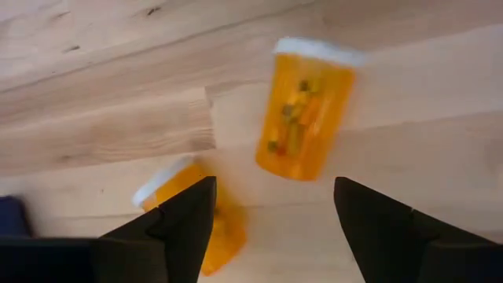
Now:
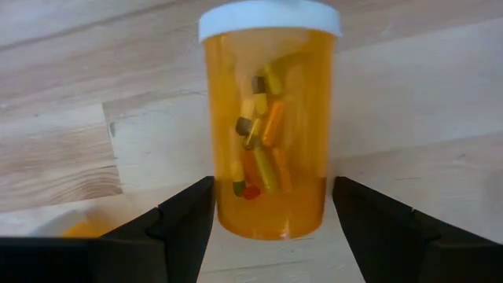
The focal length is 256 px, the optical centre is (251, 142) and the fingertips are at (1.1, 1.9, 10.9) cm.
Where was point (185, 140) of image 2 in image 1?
[260, 113]
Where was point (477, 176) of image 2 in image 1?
[477, 144]
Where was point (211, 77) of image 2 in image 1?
[275, 77]
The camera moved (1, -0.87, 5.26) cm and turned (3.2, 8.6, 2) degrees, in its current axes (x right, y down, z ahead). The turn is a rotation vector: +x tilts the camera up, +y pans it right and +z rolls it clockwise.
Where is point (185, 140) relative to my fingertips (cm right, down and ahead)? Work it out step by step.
In image 1: (260, 113)
Lens distortion: small
Without the rotation = (260, 113) rotated by (-3.2, -8.6, -2) degrees = (221, 128)
Parallax in x = 221 - 185 = 36 px
Pixels from centre = 221 - 251 = -30 px
Depth = (focal length × move right - pixels from centre × move ahead) / parallax = (256 × 1 - (-30) × 5.26) / 36 = (256 - (-157.8)) / 36 = 413.8 / 36 = 11.5 cm
Right of the camera = (x - centre x) × depth / focal length = (185 - 251) × 11.5 / 256 = -3.0 cm
Down from the camera = (y - centre y) × depth / focal length = (140 - 142) × 11.5 / 256 = -0.1 cm
Offset = (right, down, depth) - fingertips = (-3.0, -0.1, 11.5) - (1.1, 1.9, 10.9) = (-4.1, -2.0, 0.6) cm
Is that point where the fingertips would close? maybe
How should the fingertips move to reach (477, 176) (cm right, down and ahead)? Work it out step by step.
In image 1: (477, 144)
Lens distortion: small
Without the rotation = (477, 144) rotated by (-3.2, -8.6, -2) degrees = (417, 151)
Parallax in x = 417 - 477 = -60 px
Pixels from centre = 417 - 251 = 166 px
Depth = (focal length × move right - pixels from centre × move ahead) / parallax = (256 × 1 - 166 × 5.26) / (-60) = (256 - 873.16) / (-60) = -617.16 / (-60) = 10.3 cm
Right of the camera = (x - centre x) × depth / focal length = (477 - 251) × 10.3 / 256 = 9.1 cm
Down from the camera = (y - centre y) × depth / focal length = (176 - 142) × 10.3 / 256 = 1.4 cm
Offset = (right, down, depth) - fingertips = (9.1, 1.4, 10.3) - (1.1, 1.9, 10.9) = (8.0, -0.5, -0.6) cm
Is that point where the fingertips would close? no
